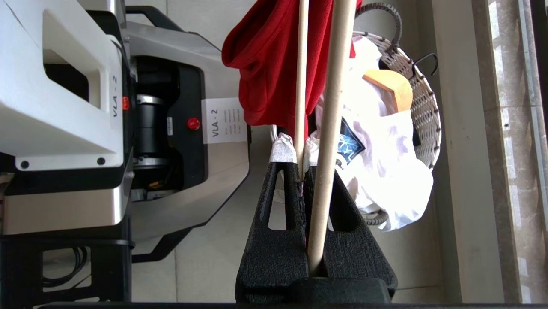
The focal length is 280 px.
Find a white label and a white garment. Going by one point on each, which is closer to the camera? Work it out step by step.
White label: pixel (225, 130), depth ≈ 63.2 cm
White garment: pixel (387, 178), depth ≈ 54.3 cm
Depths: 54.3 < 63.2
Answer: white garment
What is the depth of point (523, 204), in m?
0.658
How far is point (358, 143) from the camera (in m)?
0.557
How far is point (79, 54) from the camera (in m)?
0.329
